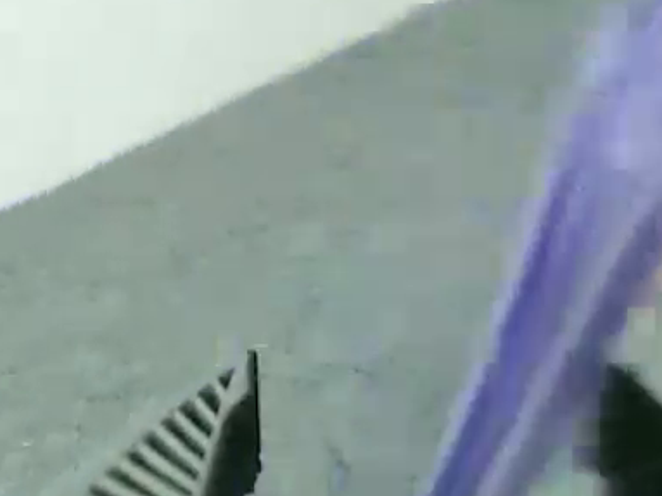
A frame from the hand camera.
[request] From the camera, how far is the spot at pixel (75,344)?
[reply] Roughly 40.5 centimetres.
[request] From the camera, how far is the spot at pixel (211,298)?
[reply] Roughly 40.3 centimetres.
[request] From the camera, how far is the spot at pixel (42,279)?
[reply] Roughly 44.1 centimetres.
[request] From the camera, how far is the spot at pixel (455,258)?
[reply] Roughly 38.3 centimetres.
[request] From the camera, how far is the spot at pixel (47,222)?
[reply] Roughly 47.2 centimetres.
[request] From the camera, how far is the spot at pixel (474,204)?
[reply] Roughly 40.1 centimetres.
